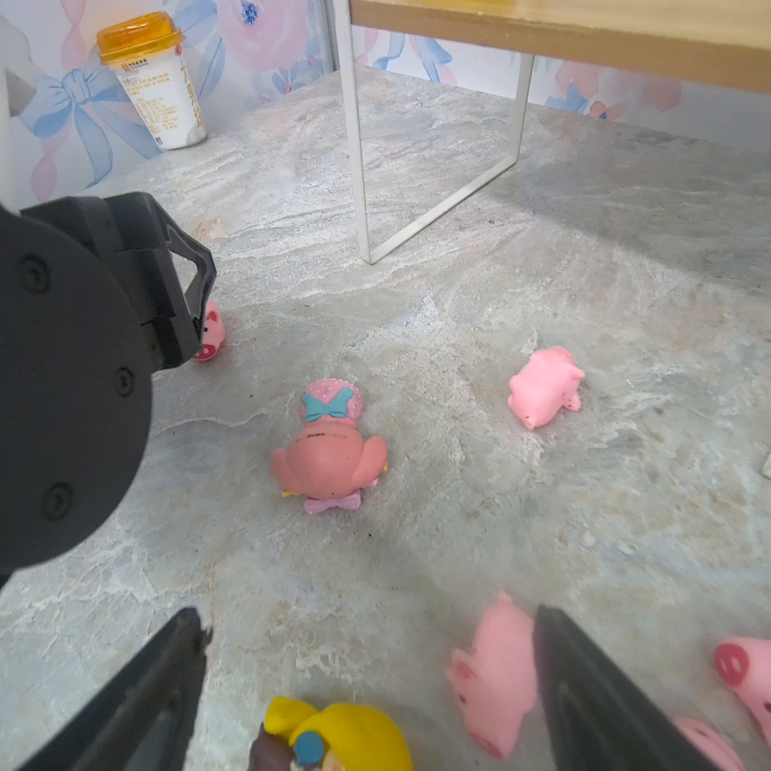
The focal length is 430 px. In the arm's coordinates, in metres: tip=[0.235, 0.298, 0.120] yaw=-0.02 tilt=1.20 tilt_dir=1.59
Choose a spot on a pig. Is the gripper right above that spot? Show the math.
Pig: at (495, 667)
Where the gripper would land: (403, 711)
Offset right in the picture ≈ 0.035 m
Offset up in the picture ≈ 0.009 m
Picture right, in the arm's axes = (cos(yaw), sin(yaw)) = (cos(-0.02), sin(-0.02)) = (1.000, -0.020)
Picture up, in the arm's axes = (-sin(yaw), cos(yaw)) = (0.020, 1.000)
Move = offset right · picture right + offset up · picture up = 0.035 · (1.000, -0.020) + 0.009 · (0.020, 1.000) = (0.035, 0.008) m
New position = tip + move = (0.235, 0.298) + (0.035, 0.008) = (0.270, 0.306) m
Distance to move = √(0.035² + 0.008²) = 0.036 m
Lined up (within 0.02 m)? 0.036 ≥ 0.02, so no
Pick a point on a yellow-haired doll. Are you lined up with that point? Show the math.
Yellow-haired doll: at (343, 734)
Where the gripper would land: (403, 711)
Offset right in the picture ≈ -0.018 m
Offset up in the picture ≈ -0.009 m
Picture right, in the arm's axes = (cos(yaw), sin(yaw)) = (cos(-0.02), sin(-0.02)) = (1.000, -0.020)
Picture up, in the arm's axes = (-sin(yaw), cos(yaw)) = (0.020, 1.000)
Move = offset right · picture right + offset up · picture up = -0.018 · (1.000, -0.020) + (-0.009) · (0.020, 1.000) = (-0.018, -0.009) m
New position = tip + move = (0.235, 0.298) + (-0.018, -0.009) = (0.217, 0.289) m
Distance to move = √((-0.018)² + (-0.009)²) = 0.02012 m
Lined up (within 0.02 m)? 0.02012 ≥ 0.02, so no
